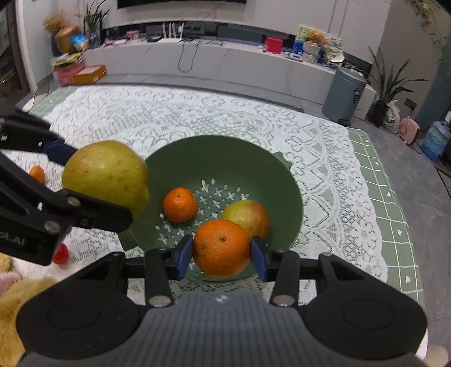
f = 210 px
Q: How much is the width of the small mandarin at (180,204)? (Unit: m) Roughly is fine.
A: about 0.05 metres
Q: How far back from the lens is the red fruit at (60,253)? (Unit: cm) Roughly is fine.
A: about 22 centimetres
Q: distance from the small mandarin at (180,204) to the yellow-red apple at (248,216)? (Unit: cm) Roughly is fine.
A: about 9 centimetres
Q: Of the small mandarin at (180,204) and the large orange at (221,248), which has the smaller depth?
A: the large orange
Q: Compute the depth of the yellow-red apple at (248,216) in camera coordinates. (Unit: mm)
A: about 236 millimetres
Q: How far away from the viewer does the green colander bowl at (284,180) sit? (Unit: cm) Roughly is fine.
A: about 26 centimetres
